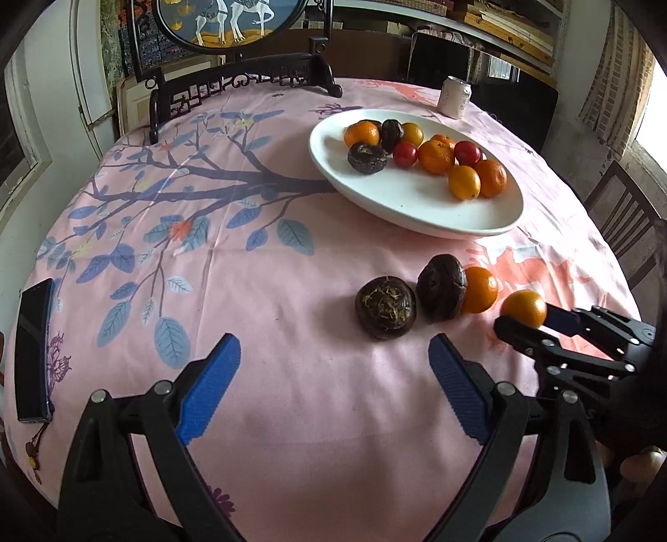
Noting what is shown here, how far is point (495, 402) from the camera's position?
0.215 feet

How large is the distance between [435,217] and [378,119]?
7.47 inches

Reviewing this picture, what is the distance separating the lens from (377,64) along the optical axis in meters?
0.904

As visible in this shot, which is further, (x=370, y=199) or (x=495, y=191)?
(x=495, y=191)

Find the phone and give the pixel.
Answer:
(35, 348)

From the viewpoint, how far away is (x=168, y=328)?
15.3 cm

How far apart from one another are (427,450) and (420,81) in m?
3.304

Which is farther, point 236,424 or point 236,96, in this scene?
point 236,96

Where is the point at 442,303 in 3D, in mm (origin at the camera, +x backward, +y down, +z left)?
(-154, 25, -70)

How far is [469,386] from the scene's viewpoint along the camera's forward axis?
7.5 cm

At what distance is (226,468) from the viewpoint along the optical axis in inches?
4.10

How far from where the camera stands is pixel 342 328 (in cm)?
16.7

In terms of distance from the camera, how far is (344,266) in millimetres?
197

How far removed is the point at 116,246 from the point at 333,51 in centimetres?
117.0

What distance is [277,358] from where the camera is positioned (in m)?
0.151

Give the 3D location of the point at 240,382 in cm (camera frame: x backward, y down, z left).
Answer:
(-13.9, 7.2, 5.7)

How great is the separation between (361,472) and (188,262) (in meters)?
0.198
